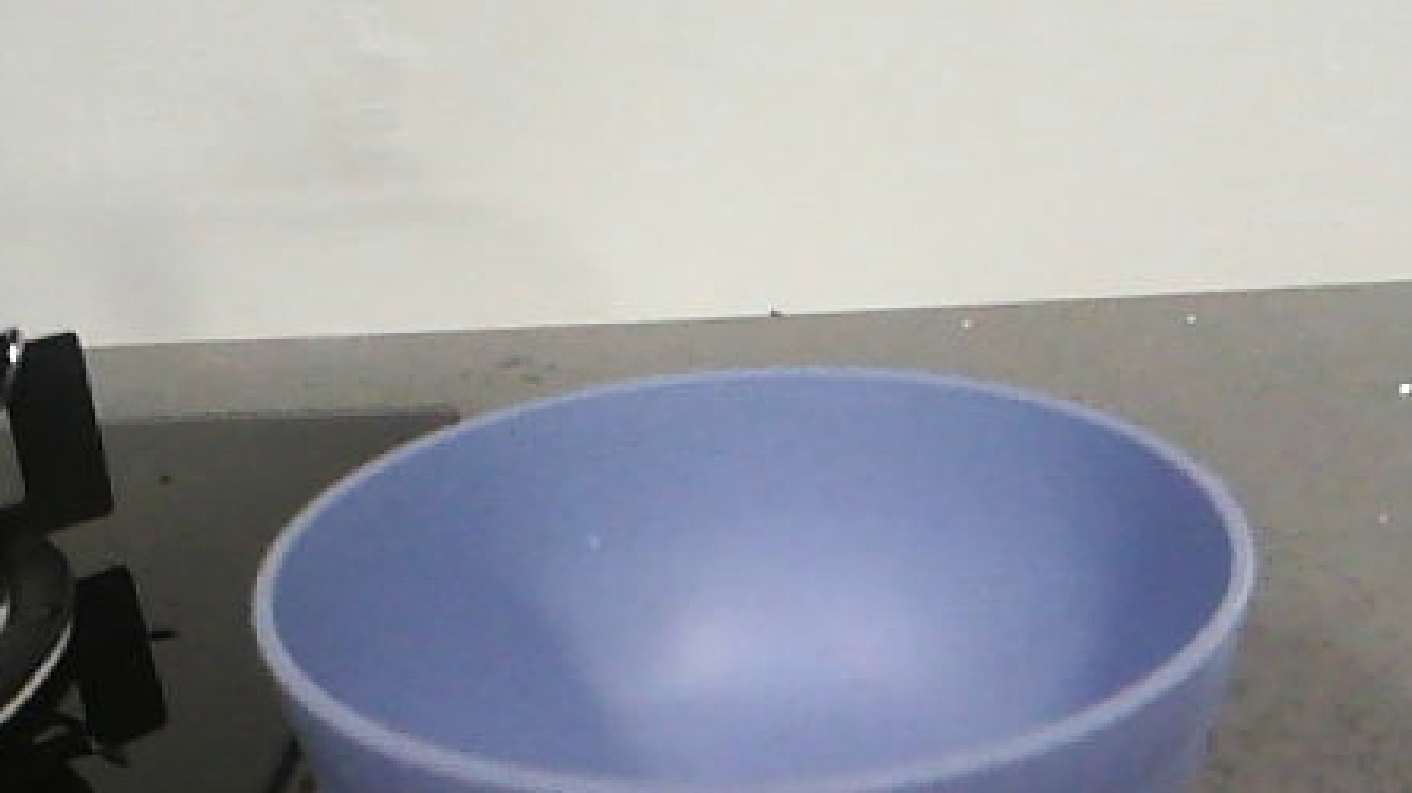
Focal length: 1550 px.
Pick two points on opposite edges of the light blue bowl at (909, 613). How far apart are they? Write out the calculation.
Actual size ~ 12.6 cm
Edge pixels: (272, 670), (1220, 700)
Size in the image = sqrt((1220 - 272)**2 + (700 - 670)**2) = 948 px
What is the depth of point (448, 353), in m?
0.565
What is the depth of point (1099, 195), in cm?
58.7
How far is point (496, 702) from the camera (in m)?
0.288
